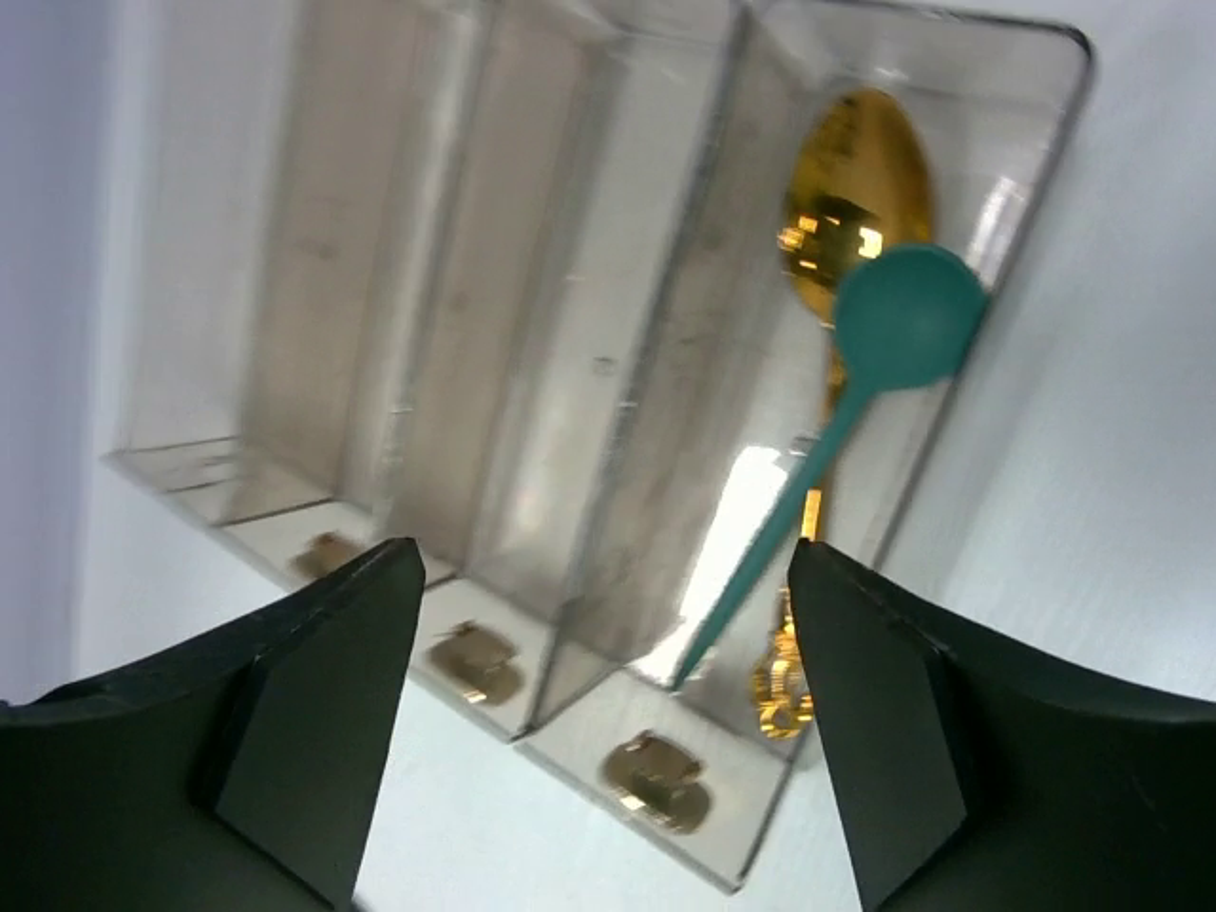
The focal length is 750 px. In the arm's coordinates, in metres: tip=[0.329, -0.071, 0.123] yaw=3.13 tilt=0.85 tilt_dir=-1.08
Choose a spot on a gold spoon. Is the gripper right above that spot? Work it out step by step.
Gold spoon: pixel (859, 194)
Spot straight below the gripper: (778, 472)
Gap right in the picture ≈ 0.030 m
Gap up in the picture ≈ 0.081 m
Picture right, in the arm's axes = (cos(yaw), sin(yaw)) = (cos(3.13), sin(3.13)) = (-1.000, 0.012)
Picture up, in the arm's axes = (-sin(yaw), cos(yaw)) = (-0.012, -1.000)
Move = gap right × picture right + gap up × picture up = 0.030 × (-1.000, 0.012) + 0.081 × (-0.012, -1.000) = (-0.031, -0.081) m
Goal = tip + move = (0.329, -0.071) + (-0.031, -0.081) = (0.298, -0.152) m
Distance to move = √((-0.031)² + (-0.081)²) = 0.087 m
Lined up (within 0.02 m)? 0.087 ≥ 0.02, so no
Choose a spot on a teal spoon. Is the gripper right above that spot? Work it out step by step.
Teal spoon: pixel (909, 304)
Spot straight below the gripper: (778, 472)
Gap right in the picture ≈ 0.041 m
Gap up in the picture ≈ 0.052 m
Picture right, in the arm's axes = (cos(yaw), sin(yaw)) = (cos(3.13), sin(3.13)) = (-1.000, 0.012)
Picture up, in the arm's axes = (-sin(yaw), cos(yaw)) = (-0.012, -1.000)
Move = gap right × picture right + gap up × picture up = 0.041 × (-1.000, 0.012) + 0.052 × (-0.012, -1.000) = (-0.042, -0.052) m
Goal = tip + move = (0.329, -0.071) + (-0.042, -0.052) = (0.287, -0.123) m
Distance to move = √((-0.042)² + (-0.052)²) = 0.067 m
Lined up (within 0.02 m)? 0.067 ≥ 0.02, so no
